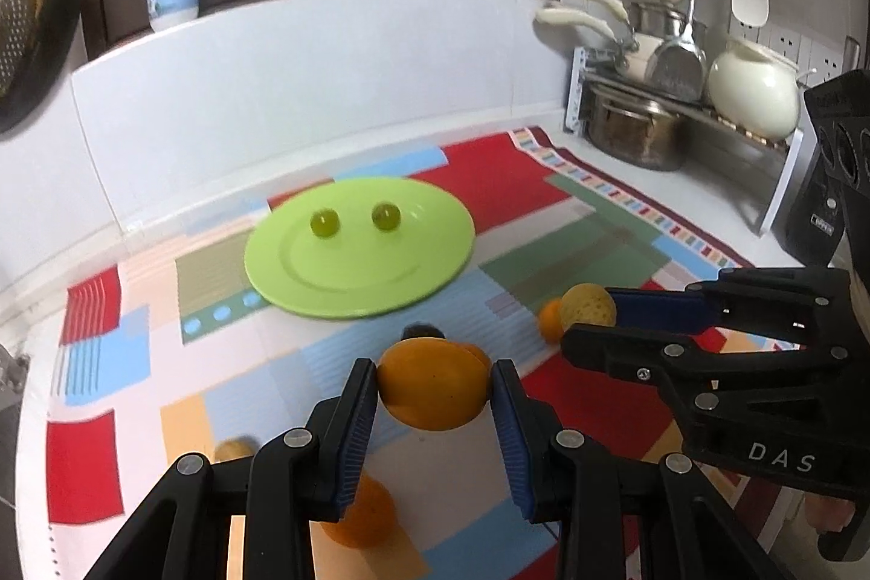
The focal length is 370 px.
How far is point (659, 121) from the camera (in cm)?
44.9
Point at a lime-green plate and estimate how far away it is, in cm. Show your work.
Location: (362, 272)
Edge pixels: (246, 269), (473, 225)
Apparent size = sqrt((473 - 246)^2 + (269 - 225)^2) = 231 px
True size: about 21.0 cm
Distance from the camera = focal length * true size / apparent size = 370 * 21.0 / 231 = 33.6 cm
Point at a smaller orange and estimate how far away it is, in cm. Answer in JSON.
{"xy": [550, 338], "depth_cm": 24.9}
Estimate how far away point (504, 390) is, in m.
0.099
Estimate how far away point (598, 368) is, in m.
0.127
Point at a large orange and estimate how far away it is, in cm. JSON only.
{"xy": [432, 383], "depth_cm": 10.5}
